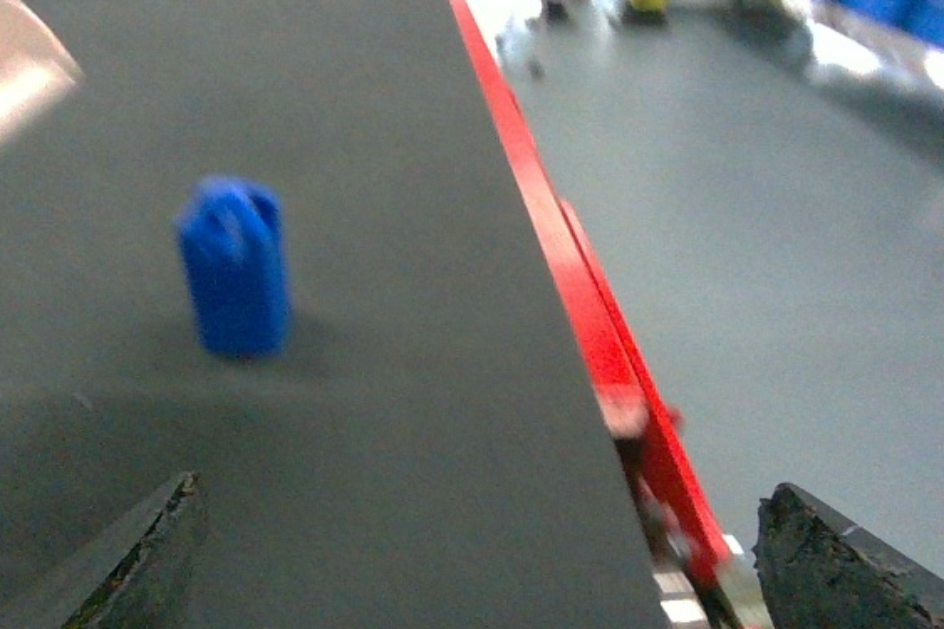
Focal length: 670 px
gripper to the red strip at <592, 314>: go left or go right?
right

After going 17 cm forward, am I still short of the red strip at <592, 314>?
yep

